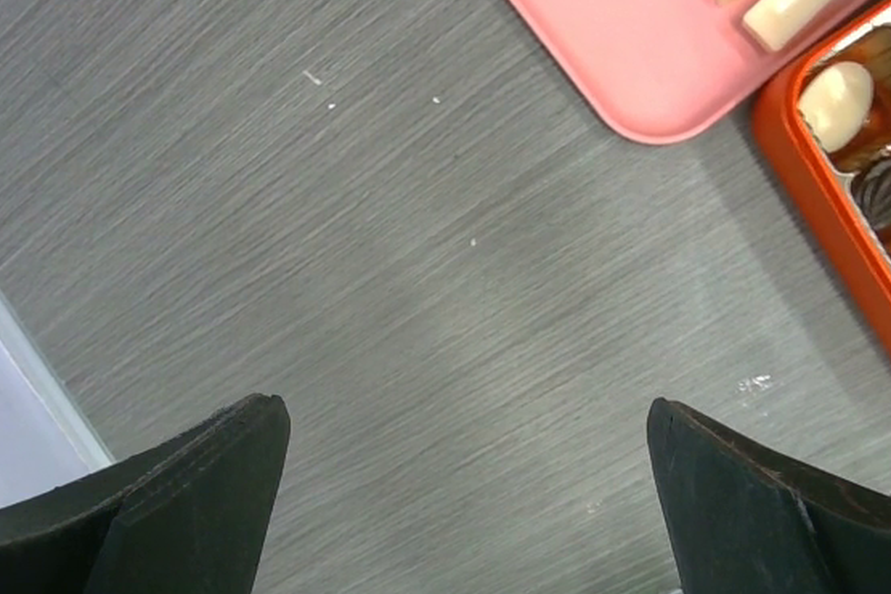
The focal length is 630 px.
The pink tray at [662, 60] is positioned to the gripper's right.
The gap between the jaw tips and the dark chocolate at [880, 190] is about 22.5 cm.
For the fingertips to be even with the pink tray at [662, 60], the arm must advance 19.7 cm.
